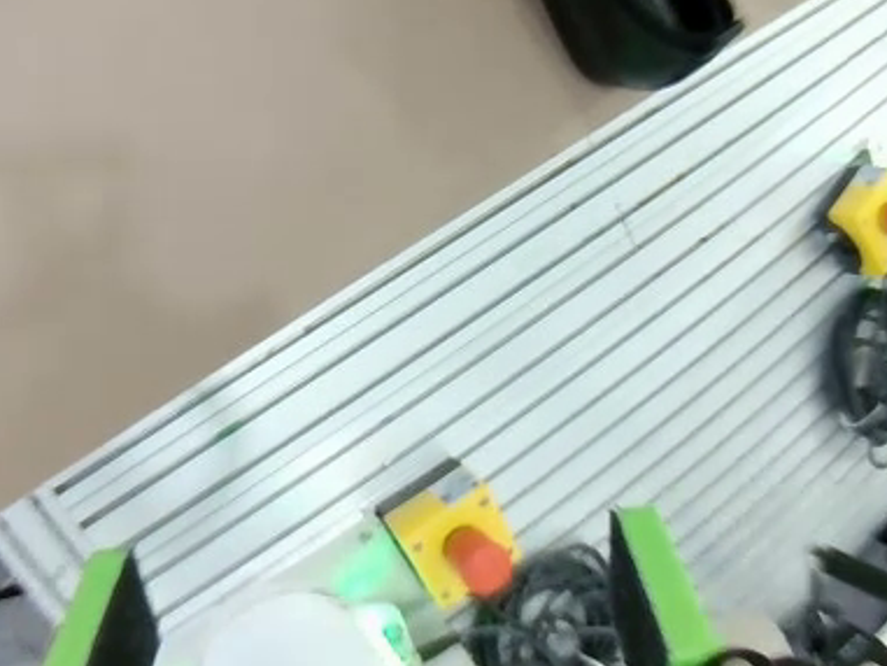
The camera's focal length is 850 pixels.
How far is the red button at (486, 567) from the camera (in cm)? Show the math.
True span ≈ 5.4 cm
Edges: (458, 527), (503, 590)
Span in pixels = √((503 - 458)² + (590 - 527)²) = 77 px
Depth = focal length × true span / span in pixels = 850 × 5.4 / 77 = 59.6 cm
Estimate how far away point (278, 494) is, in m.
0.597
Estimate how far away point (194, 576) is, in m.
0.587
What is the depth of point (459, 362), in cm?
62.5
